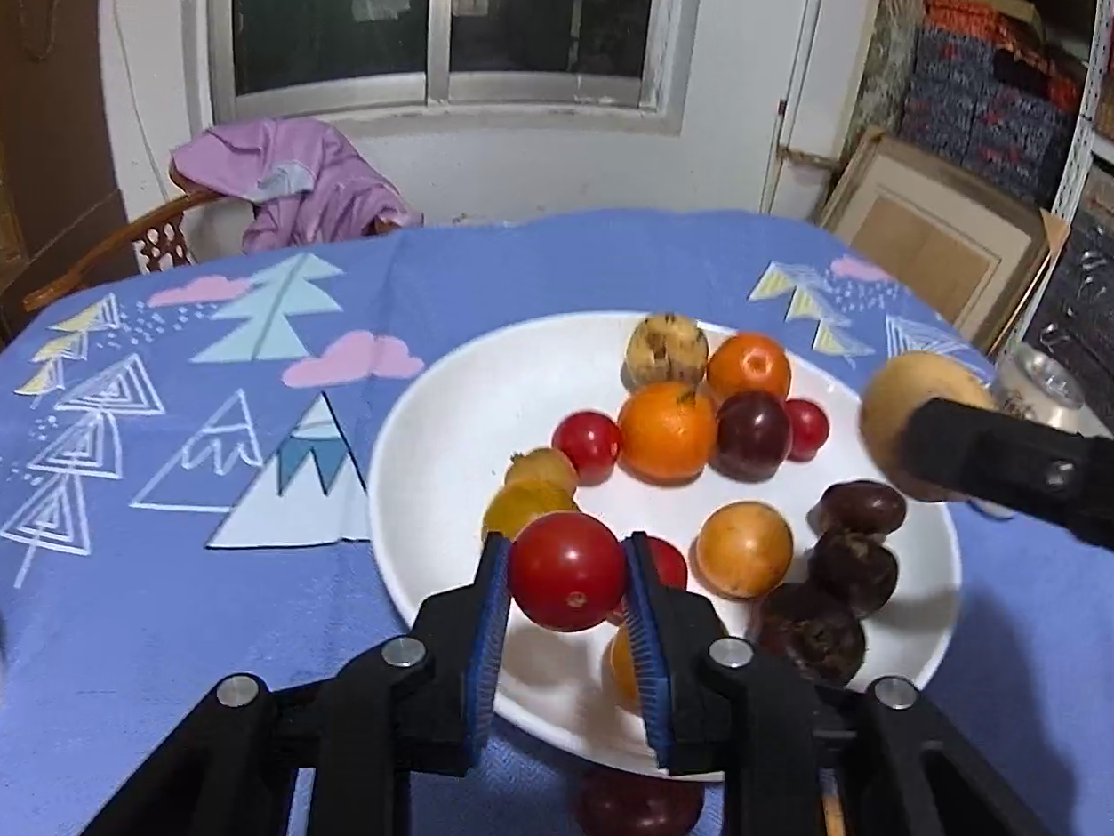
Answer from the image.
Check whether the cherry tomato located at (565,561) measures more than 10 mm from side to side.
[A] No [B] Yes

[B]

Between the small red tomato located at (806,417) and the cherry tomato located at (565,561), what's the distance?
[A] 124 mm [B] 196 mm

[B]

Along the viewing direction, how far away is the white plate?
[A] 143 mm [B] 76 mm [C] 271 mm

[C]

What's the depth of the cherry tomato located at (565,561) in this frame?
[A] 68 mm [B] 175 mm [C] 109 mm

[C]

